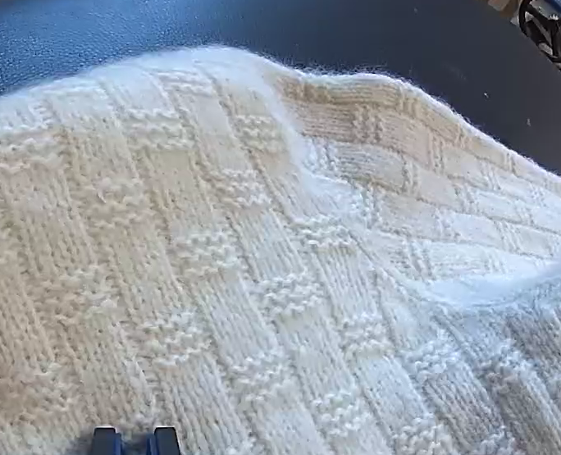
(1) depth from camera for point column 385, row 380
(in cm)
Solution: 13.4
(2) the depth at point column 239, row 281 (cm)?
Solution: 13.1
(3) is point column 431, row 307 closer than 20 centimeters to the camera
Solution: Yes
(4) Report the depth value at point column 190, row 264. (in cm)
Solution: 12.6
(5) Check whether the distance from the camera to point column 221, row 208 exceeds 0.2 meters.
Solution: No
